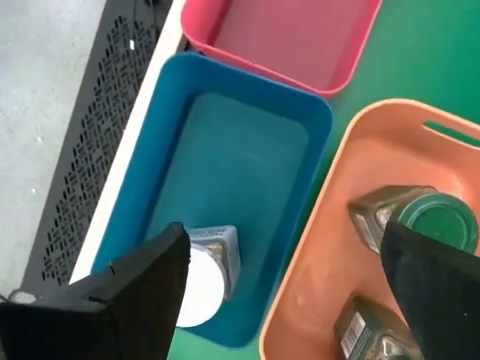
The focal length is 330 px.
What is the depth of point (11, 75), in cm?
117.6
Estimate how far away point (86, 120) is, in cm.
56.6
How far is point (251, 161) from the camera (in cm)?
28.6
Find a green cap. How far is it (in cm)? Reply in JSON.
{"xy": [437, 215], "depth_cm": 17.1}
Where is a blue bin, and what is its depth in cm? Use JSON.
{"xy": [228, 151], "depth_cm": 28.7}
